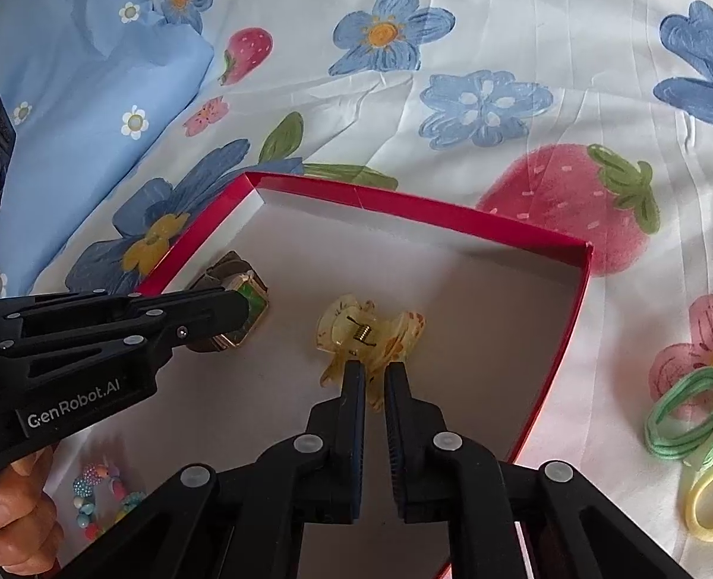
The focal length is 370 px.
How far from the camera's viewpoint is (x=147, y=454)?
15.5 cm

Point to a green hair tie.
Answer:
(697, 413)

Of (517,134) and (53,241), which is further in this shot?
(53,241)

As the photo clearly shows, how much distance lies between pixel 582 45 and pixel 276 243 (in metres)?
0.33

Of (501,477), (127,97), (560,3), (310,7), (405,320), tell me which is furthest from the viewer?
(127,97)

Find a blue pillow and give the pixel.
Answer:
(62, 66)

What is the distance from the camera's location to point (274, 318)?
0.18 meters

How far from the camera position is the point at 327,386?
0.15m

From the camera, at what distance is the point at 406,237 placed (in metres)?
0.18

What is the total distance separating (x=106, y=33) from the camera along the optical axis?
0.45m

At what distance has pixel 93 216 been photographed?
15.96 inches

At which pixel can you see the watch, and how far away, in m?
(254,298), 0.180 m

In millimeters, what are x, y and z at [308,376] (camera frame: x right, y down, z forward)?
(-21, 38, 155)

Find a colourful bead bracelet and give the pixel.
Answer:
(103, 493)

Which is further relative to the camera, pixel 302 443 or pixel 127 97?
pixel 127 97

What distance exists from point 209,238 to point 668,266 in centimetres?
27.2

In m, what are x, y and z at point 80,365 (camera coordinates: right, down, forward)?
(-0.074, 0.021, 0.076)

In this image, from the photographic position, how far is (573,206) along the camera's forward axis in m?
0.18

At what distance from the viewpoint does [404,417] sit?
91 millimetres

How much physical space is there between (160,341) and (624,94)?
35.6cm

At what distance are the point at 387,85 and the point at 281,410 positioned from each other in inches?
11.78
